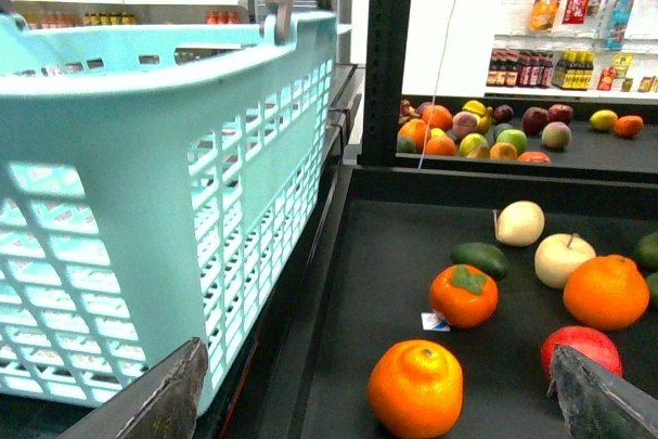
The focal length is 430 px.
fingertips to the orange, forward component along the tool axis only in inches? Answer in JSON.
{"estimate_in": 8}
What translation of the gripper, in its own frame, lands the fingertips on the teal basket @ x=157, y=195 in inches? Answer in JSON. Use signs: + is right and up and forward.
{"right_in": -3, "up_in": 0, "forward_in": 3}
Check the wrist cam and decide if the hand goes up or down to aim at the orange. Answer in JSON.
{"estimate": "down"}
The orange, relative to the gripper: left side or right side? Answer in JSON.
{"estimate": "right"}
